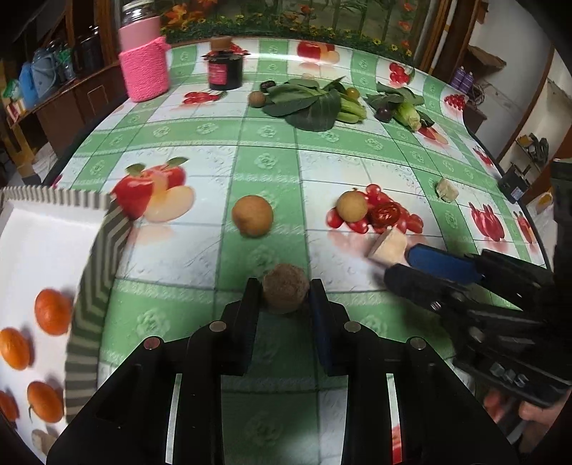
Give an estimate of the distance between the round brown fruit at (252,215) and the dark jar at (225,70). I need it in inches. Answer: Around 10.6in.
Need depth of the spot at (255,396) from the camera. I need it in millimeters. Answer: Roughly 95mm.
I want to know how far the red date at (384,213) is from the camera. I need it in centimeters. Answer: About 15.8cm.
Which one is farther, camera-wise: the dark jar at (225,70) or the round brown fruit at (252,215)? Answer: The dark jar is further away.
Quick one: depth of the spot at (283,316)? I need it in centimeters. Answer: Looks like 12.4cm.
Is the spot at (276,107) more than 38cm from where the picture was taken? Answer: No
